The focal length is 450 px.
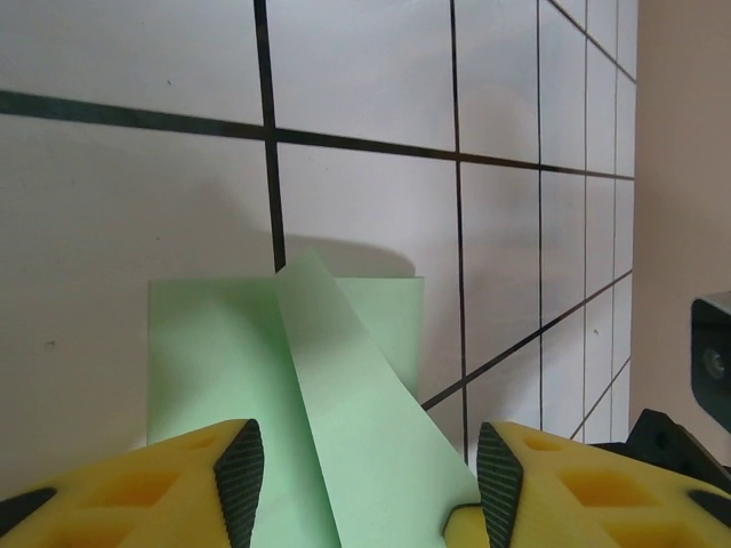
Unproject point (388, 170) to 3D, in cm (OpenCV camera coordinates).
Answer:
(0.9, -3.7, 15.7)

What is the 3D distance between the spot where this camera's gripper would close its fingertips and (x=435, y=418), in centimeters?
10.2

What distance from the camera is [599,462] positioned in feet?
0.233

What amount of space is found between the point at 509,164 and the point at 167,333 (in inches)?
7.61

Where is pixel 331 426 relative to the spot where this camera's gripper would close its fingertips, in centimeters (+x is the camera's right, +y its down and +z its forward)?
(-1.0, 0.7, 3.0)

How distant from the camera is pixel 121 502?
0.069 m

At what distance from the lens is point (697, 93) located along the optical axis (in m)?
0.507

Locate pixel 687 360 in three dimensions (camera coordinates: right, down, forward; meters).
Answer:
(0.397, 0.103, 0.549)

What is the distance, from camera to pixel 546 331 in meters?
0.289

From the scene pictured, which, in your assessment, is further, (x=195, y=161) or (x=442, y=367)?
(x=442, y=367)

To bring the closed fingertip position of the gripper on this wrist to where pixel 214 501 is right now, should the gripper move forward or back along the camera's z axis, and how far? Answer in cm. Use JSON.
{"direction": "back", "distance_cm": 2.6}

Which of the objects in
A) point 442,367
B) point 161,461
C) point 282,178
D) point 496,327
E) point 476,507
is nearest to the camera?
point 161,461

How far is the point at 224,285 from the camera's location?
0.110 meters

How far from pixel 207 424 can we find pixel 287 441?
2.7 cm

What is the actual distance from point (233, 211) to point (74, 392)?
0.168 feet

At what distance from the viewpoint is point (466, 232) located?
0.201m

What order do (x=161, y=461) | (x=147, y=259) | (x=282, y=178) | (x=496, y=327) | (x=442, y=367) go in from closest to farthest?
(x=161, y=461) < (x=147, y=259) < (x=282, y=178) < (x=442, y=367) < (x=496, y=327)

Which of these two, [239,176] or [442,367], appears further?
[442,367]

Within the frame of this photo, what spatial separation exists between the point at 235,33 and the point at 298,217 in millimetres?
48

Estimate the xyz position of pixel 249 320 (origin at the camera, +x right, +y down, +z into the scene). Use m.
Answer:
(-0.029, 0.011, 0.116)

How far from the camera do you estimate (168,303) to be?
0.325 feet

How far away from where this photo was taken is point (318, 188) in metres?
0.131

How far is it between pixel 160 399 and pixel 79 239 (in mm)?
38

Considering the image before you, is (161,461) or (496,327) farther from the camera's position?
(496,327)

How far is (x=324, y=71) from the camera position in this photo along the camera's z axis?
0.131 meters

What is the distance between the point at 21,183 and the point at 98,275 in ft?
0.067

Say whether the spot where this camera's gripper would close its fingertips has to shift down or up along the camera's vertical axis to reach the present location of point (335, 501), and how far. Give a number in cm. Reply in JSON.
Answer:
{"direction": "down", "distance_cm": 3.1}
